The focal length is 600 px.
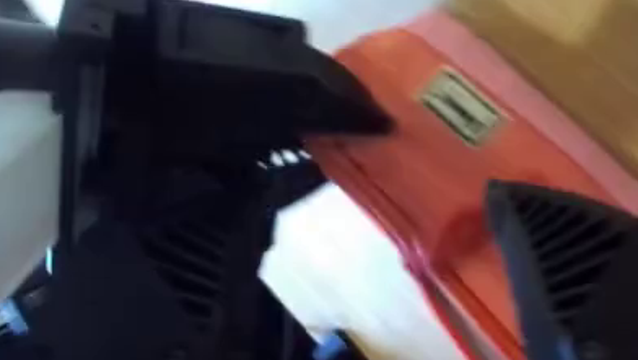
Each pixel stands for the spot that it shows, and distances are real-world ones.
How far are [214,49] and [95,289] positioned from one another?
0.267ft

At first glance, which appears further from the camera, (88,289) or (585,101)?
(585,101)

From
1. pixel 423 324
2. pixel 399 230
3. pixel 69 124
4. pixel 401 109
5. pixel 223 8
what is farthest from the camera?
pixel 423 324

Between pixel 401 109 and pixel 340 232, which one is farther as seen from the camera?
pixel 340 232

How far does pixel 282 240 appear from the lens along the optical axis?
45.0 cm

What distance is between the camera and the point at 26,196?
6.77 inches

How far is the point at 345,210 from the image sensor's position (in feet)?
1.269

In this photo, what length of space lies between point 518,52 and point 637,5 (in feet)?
0.181

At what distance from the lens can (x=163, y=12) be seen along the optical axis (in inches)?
7.41

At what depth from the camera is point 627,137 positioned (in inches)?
9.36

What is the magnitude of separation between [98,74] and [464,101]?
0.145 m

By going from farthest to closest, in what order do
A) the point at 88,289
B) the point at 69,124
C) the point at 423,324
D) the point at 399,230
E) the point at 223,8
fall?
the point at 423,324 → the point at 399,230 → the point at 223,8 → the point at 69,124 → the point at 88,289

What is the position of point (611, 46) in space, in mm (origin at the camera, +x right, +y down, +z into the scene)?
(119, -54, 229)

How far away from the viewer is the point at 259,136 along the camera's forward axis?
0.211 metres

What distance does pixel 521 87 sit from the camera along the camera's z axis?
0.824 feet

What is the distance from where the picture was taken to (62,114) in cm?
16.8

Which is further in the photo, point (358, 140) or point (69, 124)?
point (358, 140)

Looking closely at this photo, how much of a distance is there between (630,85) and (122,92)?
0.191 metres

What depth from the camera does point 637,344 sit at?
11.7cm

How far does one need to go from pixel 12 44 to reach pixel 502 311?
0.601 feet

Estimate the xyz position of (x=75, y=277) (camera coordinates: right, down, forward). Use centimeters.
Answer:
(-5.5, 2.2, 14.4)

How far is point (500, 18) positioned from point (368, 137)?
0.085 metres

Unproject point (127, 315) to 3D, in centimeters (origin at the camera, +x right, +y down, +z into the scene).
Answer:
(-4.1, 2.9, 13.5)
